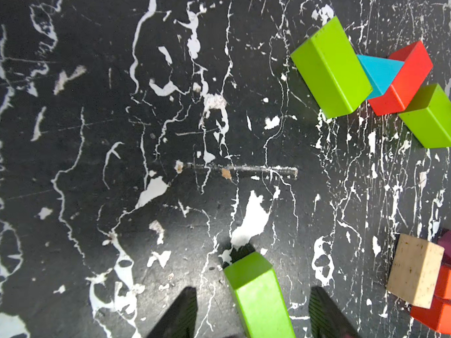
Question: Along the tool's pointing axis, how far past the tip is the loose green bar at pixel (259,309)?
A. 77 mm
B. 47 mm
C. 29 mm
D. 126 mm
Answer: C.

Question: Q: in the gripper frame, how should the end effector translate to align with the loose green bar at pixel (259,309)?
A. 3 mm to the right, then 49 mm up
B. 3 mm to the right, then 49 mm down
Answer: B.

